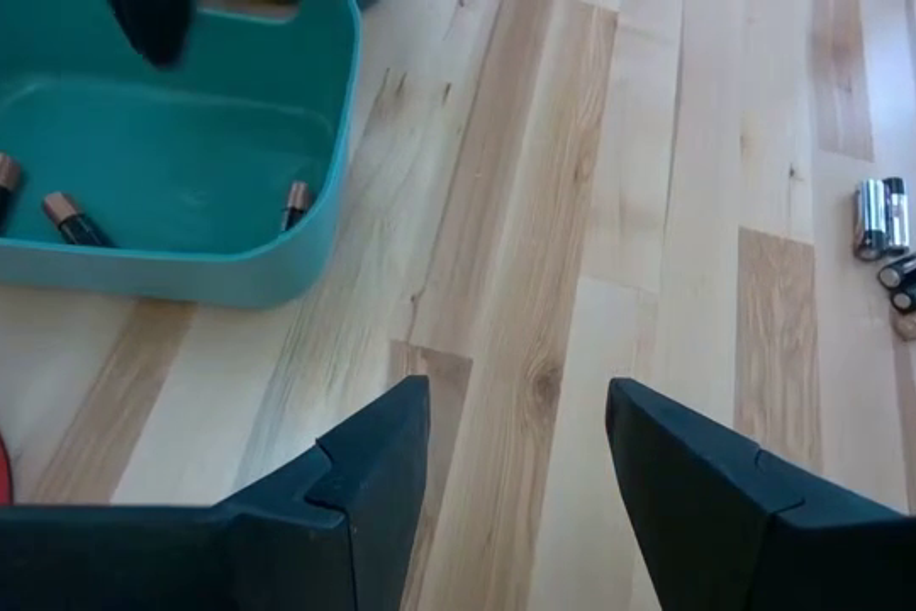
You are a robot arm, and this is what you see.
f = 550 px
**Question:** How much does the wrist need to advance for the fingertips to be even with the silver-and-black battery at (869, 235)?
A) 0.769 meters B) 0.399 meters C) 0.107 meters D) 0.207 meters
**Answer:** D) 0.207 meters

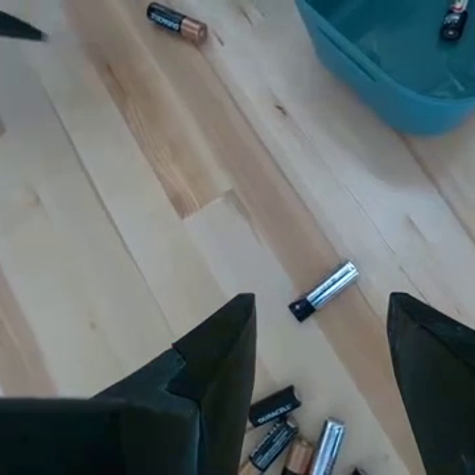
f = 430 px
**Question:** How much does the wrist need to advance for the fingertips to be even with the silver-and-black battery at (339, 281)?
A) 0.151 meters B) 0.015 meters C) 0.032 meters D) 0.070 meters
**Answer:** A) 0.151 meters

